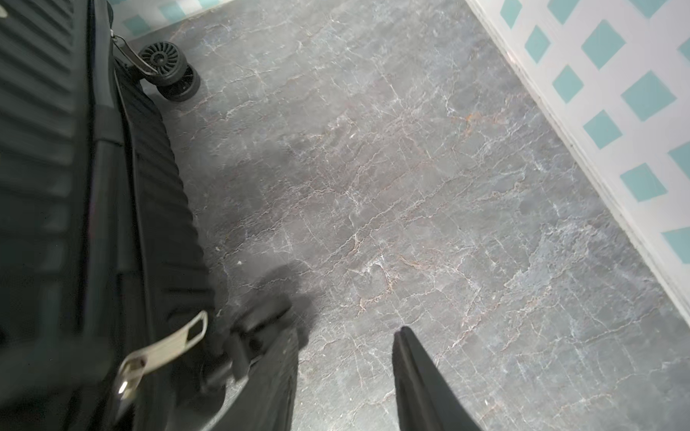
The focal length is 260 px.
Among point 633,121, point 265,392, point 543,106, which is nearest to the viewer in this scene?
point 265,392

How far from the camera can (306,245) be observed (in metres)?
0.26

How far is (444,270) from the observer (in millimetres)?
243

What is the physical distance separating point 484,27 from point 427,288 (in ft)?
1.03

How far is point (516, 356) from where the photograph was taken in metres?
0.22

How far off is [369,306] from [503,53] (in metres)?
0.32

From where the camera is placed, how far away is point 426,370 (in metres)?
0.07

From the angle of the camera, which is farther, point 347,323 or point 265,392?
point 347,323

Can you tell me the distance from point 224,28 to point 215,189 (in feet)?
0.78

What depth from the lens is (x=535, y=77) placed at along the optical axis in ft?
0.97

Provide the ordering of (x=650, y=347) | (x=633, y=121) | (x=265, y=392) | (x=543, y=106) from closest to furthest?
(x=265, y=392) → (x=650, y=347) → (x=633, y=121) → (x=543, y=106)

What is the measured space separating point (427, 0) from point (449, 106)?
0.16 m

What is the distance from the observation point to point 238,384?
0.24 meters

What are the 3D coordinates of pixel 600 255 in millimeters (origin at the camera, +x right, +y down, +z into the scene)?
(231, 34, 232)

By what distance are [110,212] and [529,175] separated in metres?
0.35

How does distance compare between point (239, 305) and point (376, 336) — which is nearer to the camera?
point (376, 336)

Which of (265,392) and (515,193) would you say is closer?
(265,392)

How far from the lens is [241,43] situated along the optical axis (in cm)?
35.1

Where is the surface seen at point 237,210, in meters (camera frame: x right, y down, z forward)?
(-0.118, -0.006, 0.283)

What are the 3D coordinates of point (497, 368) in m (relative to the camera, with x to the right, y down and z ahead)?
(0.128, 0.118, 0.218)

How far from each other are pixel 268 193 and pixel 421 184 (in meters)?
0.17

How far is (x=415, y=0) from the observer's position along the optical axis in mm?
339

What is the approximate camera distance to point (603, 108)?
0.846 feet
